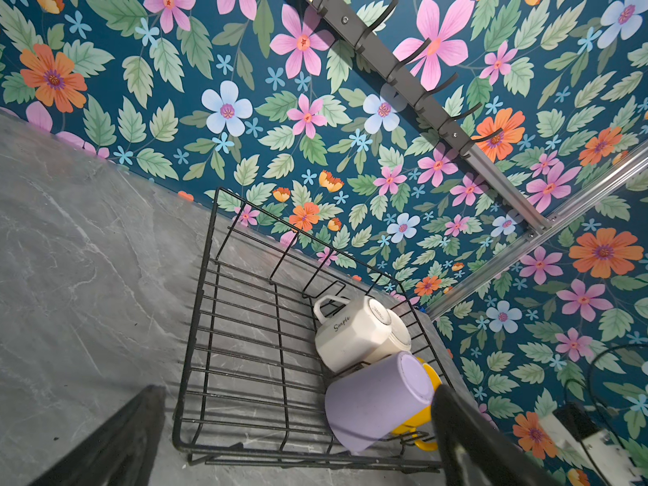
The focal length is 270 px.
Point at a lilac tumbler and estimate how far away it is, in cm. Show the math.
Position in the image: (386, 392)
Edges: (331, 428), (422, 367)
Apparent span = √((422 − 331)² + (428 − 367)²) = 110 px
Physical span ≈ 14.3 cm
Distance = focal length × physical span / apparent span = 270 × 14.3 / 110 = 35.1 cm
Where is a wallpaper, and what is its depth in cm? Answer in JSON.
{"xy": [607, 287], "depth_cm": 62.7}
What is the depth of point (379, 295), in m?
0.782
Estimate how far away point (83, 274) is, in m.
0.334
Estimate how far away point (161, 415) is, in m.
0.094
